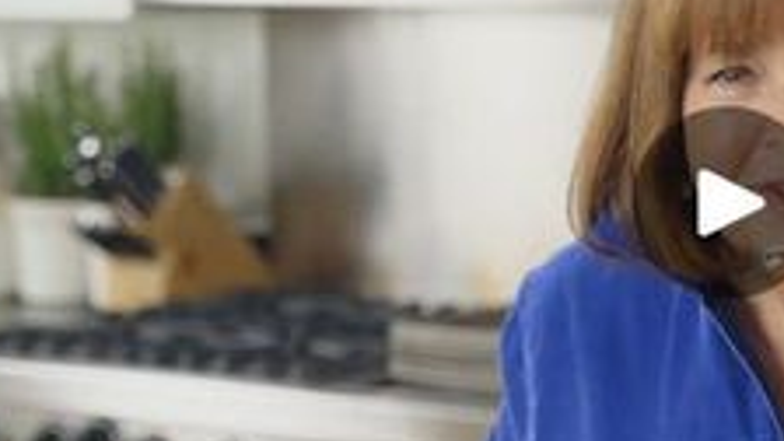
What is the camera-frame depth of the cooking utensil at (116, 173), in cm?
388.3
